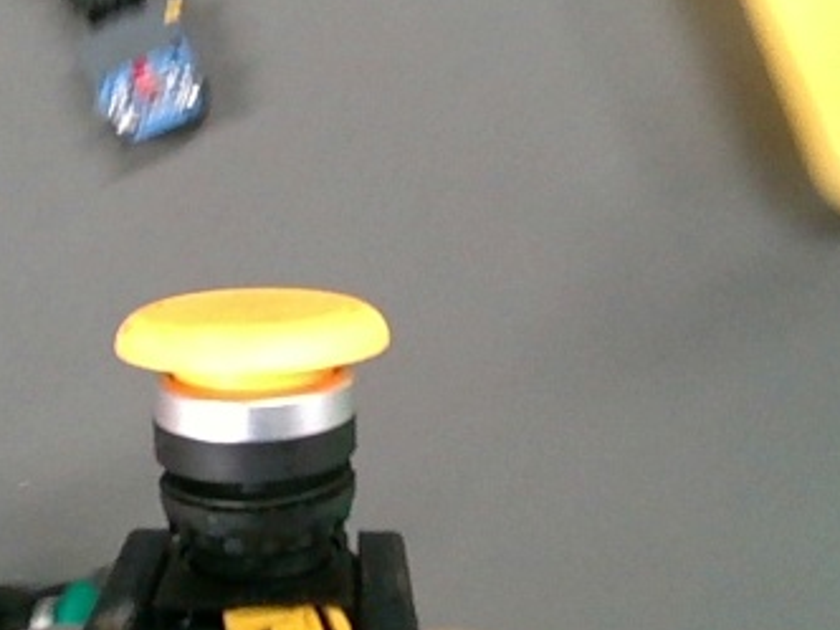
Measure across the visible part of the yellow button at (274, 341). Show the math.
Real size ≈ 3.9 cm
Opposite edges: (115, 341), (388, 341)
Apparent size = 388 - 115 = 273 px
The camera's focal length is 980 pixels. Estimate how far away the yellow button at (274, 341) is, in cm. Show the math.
Depth = focal length * real size / apparent size = 980 * 3.9 / 273 = 14.0 cm
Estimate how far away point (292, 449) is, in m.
0.131
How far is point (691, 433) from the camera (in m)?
0.395
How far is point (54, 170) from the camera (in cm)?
36.1
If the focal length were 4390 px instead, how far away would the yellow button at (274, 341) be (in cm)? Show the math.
Depth = focal length * real size / apparent size = 4390 * 3.9 / 273 = 62.7 cm
